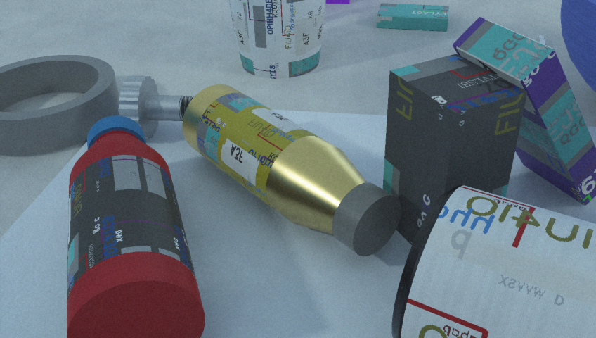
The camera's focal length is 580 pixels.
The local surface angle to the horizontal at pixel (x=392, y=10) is 0 deg.
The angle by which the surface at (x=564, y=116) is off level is 90 deg.
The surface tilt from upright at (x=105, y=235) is 76 deg.
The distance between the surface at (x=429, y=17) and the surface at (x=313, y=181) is 29.3 cm.
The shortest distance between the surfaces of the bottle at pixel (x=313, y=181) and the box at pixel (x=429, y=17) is 21.0 cm.
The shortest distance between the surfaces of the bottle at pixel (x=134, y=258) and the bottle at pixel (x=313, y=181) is 2.1 cm.
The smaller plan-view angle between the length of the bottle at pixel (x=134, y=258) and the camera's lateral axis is 72 deg.
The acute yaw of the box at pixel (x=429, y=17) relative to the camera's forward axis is 76 deg.
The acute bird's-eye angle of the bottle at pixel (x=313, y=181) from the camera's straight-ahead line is 38 deg.
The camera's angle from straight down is 56 deg.
